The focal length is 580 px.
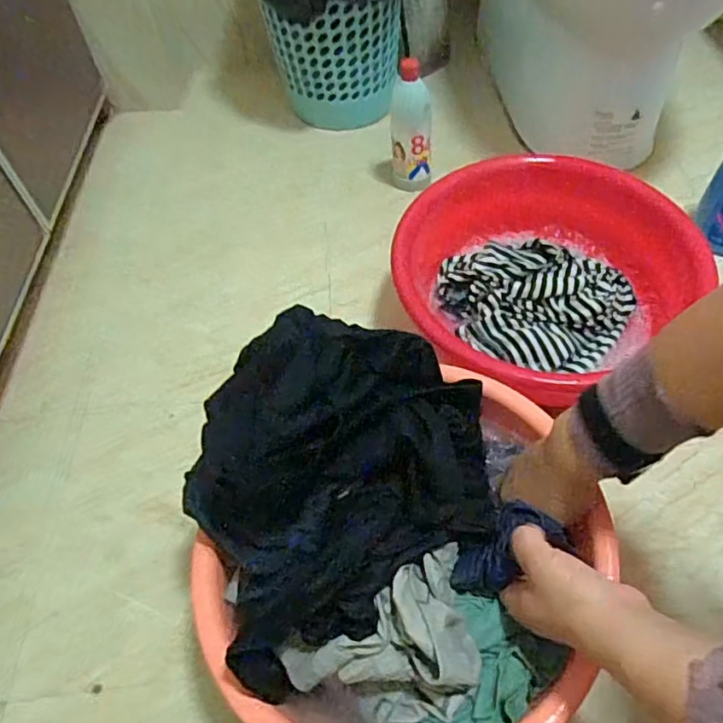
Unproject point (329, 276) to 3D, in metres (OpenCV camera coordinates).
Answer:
(-0.042, -0.121, 0.822)

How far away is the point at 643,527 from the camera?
59.5 centimetres

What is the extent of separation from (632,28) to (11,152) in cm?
92.5

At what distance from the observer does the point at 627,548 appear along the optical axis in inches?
22.83

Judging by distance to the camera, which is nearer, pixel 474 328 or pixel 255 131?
pixel 474 328

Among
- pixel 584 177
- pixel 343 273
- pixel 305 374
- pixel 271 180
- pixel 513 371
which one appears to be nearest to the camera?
pixel 305 374

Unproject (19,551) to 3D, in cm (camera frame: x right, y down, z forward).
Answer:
(-34.1, 19.0, 64.3)

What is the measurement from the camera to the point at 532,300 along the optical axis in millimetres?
716

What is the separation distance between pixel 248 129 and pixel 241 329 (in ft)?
1.433

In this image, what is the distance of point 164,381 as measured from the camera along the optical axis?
0.753m

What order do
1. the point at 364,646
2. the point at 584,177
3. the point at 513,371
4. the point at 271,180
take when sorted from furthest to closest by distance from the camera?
the point at 271,180, the point at 584,177, the point at 513,371, the point at 364,646

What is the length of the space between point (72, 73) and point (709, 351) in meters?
1.033

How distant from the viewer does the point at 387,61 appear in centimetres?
92.9

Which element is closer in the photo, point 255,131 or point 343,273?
point 343,273

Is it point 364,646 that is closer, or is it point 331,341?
point 364,646

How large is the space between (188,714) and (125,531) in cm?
19.2

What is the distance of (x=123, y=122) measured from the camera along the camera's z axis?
1.043 metres

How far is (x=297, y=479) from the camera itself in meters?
0.483

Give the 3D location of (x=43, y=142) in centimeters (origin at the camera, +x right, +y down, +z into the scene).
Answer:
(-49.2, -34.6, 96.1)

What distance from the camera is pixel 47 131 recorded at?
38.02 inches

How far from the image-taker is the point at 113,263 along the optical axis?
0.876 meters

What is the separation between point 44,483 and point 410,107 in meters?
0.777

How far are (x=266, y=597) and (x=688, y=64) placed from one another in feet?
3.986
